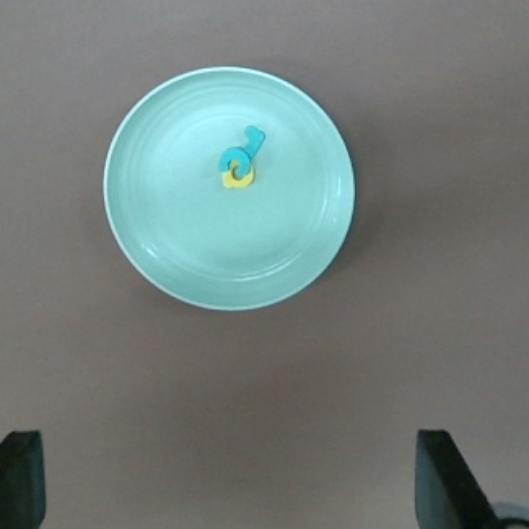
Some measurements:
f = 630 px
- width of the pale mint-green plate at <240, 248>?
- 197 mm
